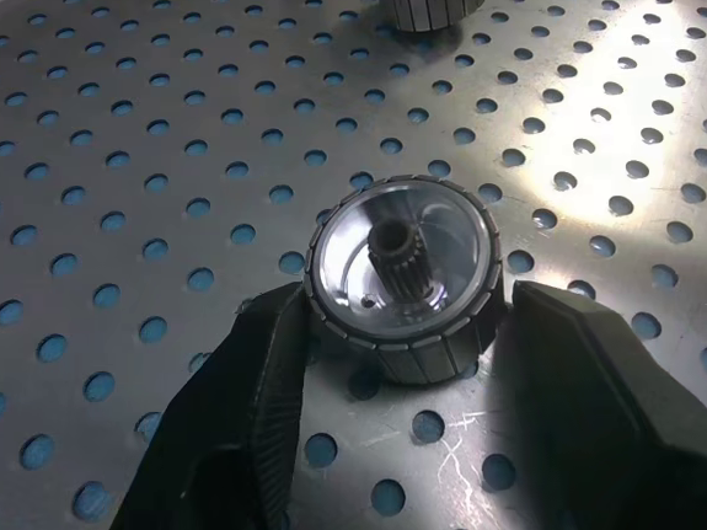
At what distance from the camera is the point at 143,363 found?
102 mm

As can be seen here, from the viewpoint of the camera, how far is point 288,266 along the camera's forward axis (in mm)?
115

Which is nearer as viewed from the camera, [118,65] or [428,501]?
[428,501]

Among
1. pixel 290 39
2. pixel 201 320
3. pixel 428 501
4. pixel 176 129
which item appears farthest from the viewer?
pixel 290 39

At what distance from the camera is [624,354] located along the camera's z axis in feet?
0.235

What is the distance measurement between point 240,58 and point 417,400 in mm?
123

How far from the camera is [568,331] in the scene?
0.270 ft

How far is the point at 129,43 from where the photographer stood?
0.162 meters

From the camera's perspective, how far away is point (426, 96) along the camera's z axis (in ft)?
0.474

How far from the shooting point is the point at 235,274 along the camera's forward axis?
11.3cm

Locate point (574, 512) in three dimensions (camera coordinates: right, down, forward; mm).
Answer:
(37, 42, 80)

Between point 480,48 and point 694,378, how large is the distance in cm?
11.5

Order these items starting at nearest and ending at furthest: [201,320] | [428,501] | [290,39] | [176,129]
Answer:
[428,501]
[201,320]
[176,129]
[290,39]

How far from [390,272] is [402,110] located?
71 millimetres

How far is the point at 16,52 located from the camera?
0.529ft

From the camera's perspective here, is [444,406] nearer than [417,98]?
Yes

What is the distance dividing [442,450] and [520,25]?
5.68 inches

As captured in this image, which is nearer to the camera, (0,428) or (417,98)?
(0,428)

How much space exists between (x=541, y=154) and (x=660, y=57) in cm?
6.2

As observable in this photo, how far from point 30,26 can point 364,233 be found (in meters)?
0.156

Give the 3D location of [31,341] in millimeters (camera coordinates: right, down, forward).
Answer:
(-71, 17, 106)

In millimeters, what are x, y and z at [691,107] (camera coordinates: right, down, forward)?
(100, -47, 138)

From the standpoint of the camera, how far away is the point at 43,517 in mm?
88
